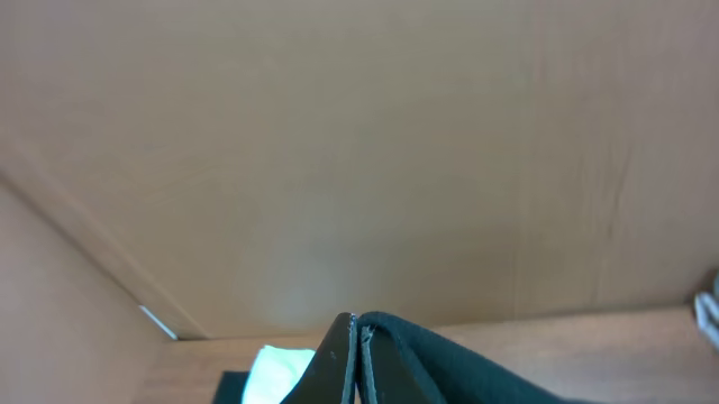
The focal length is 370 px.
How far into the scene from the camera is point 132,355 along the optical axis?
2.515 ft

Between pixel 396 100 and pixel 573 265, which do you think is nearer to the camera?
pixel 396 100

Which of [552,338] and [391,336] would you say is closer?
[391,336]

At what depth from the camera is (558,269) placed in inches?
24.68

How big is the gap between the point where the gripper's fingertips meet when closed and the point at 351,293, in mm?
613

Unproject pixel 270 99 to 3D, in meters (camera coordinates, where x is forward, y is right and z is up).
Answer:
(0.441, -0.110, 0.125)

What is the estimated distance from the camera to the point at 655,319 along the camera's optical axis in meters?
0.659

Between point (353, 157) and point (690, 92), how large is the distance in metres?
0.411

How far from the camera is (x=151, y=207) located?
57.2 cm

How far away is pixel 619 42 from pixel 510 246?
319 millimetres

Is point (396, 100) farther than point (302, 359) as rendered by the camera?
No

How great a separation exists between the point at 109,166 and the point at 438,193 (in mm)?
476

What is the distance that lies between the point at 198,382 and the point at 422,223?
590 millimetres

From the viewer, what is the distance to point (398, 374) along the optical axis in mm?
63

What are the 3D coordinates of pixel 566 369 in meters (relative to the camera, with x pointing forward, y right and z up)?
(0.623, 0.355, -0.288)

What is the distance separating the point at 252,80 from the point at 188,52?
75mm

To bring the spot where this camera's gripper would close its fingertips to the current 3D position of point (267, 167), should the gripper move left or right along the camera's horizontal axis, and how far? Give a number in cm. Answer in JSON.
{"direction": "left", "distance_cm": 12.8}

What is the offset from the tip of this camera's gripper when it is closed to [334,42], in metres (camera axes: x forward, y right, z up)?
(0.301, -0.028, 0.209)

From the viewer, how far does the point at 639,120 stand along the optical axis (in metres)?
0.451

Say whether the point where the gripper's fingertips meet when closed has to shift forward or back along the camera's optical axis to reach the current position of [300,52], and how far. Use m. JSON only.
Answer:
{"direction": "forward", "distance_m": 0.308}

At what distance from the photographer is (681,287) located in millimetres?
642

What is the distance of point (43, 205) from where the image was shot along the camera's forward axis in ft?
1.923

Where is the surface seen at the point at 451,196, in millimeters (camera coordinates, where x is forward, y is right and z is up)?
(530, 131, 9)

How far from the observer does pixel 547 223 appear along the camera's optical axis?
562mm

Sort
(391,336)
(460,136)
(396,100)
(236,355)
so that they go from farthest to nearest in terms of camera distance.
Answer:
(236,355) > (460,136) > (396,100) > (391,336)

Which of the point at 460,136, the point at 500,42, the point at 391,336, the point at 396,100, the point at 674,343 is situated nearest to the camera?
the point at 391,336

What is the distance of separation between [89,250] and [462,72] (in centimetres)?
69.5
